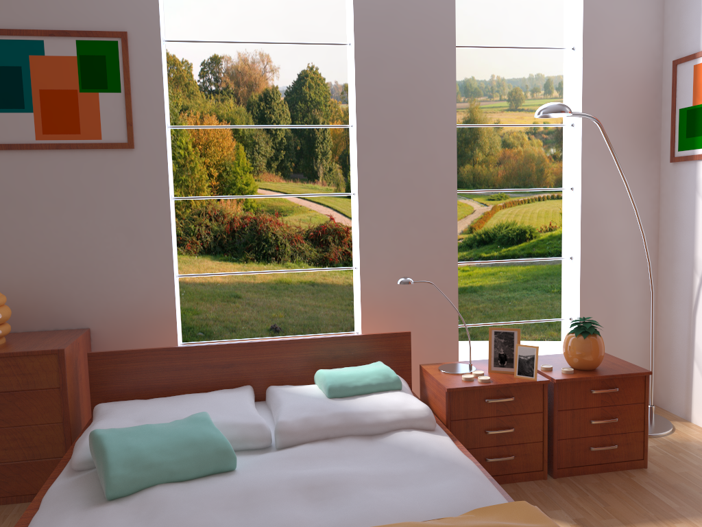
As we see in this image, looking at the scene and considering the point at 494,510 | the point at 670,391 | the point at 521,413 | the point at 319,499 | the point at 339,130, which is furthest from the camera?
the point at 339,130

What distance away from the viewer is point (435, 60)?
9.82 ft

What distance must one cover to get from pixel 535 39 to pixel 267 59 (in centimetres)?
216

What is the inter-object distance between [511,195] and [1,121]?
12.2ft

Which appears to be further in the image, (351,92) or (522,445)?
(351,92)

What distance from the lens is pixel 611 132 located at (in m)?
3.19

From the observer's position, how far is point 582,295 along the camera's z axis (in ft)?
10.7

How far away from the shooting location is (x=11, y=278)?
2.74 meters

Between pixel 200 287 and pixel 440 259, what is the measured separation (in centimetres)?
247

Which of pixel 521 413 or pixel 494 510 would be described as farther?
pixel 521 413

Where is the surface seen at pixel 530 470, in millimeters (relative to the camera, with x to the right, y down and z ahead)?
(746, 857, 2520)

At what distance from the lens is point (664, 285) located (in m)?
3.27

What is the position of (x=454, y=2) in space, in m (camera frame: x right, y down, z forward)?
(0.51, -1.28, 2.98)

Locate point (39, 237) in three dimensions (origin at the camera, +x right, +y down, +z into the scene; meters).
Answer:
(-1.41, -0.12, 2.75)

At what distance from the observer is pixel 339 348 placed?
278cm

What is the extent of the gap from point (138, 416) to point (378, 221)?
1420 millimetres

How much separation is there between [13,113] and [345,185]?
2778 mm

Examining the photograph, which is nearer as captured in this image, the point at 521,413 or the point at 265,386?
the point at 521,413

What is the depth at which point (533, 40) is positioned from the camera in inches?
192

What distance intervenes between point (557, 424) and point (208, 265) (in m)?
3.18

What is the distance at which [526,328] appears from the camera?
202 inches

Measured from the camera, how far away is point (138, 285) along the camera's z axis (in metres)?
2.84

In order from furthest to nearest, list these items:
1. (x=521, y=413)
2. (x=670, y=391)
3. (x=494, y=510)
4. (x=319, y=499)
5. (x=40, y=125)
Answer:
(x=670, y=391) → (x=40, y=125) → (x=521, y=413) → (x=319, y=499) → (x=494, y=510)
